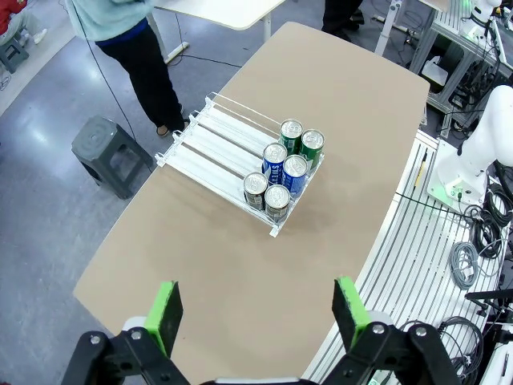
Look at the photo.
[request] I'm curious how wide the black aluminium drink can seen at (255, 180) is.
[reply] Roughly 0.043 m.
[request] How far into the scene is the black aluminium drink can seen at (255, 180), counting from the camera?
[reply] Looks like 0.602 m.
